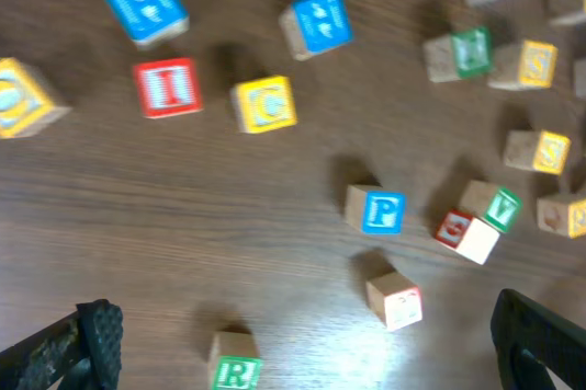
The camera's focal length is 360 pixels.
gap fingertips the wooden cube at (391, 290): 20 cm
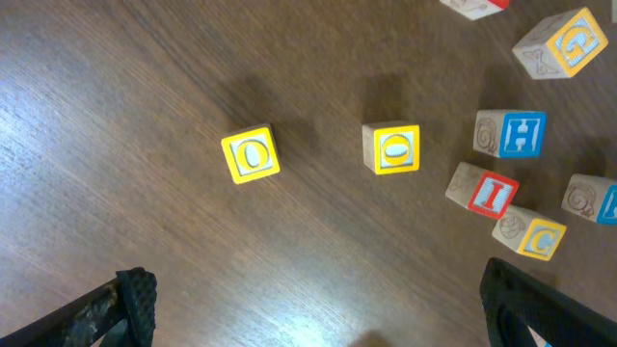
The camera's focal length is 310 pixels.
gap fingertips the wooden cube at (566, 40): 22 cm
